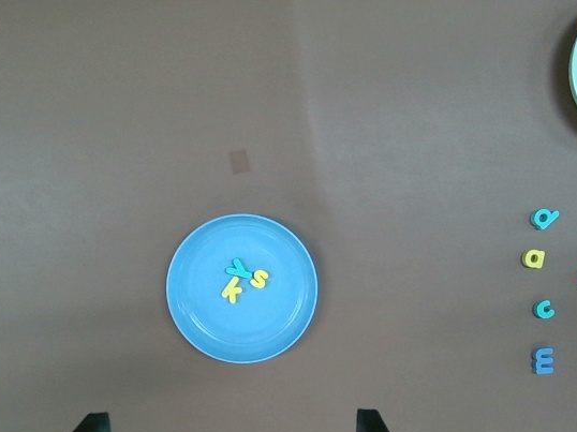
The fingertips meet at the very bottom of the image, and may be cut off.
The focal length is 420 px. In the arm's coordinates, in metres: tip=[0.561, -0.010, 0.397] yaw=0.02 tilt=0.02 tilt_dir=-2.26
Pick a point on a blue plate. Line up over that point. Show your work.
Blue plate: pixel (241, 287)
Going straight down, the gripper lands at: (258, 278)
Error right in the image ~ -0.022 m
Error up in the image ~ -0.013 m
Image right, in the arm's axes = (cos(yaw), sin(yaw)) = (cos(0.02), sin(0.02)) = (1.000, 0.020)
Image up, in the arm's axes = (-sin(yaw), cos(yaw)) = (-0.020, 1.000)
Move = error right * image right + error up * image up = -0.022 * (1.000, 0.020) + (-0.013) * (-0.020, 1.000) = (-0.022, -0.013) m
New position = tip + move = (0.561, -0.010) + (-0.022, -0.013) = (0.539, -0.023) m
Length of the move = sqrt((-0.022)**2 + (-0.013)**2) = 0.026 m
Lined up before moving (within 0.02 m)? 0.026 >= 0.02, so no
